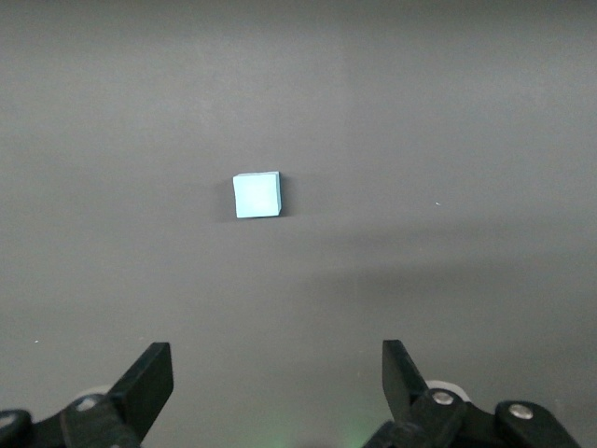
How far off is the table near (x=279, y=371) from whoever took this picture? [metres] 0.636
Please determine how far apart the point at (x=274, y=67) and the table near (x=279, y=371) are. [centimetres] 50.1
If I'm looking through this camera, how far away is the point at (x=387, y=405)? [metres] 0.648
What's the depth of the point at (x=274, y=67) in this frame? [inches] 21.0
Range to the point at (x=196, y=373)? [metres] 0.638
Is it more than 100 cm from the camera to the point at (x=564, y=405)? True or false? false
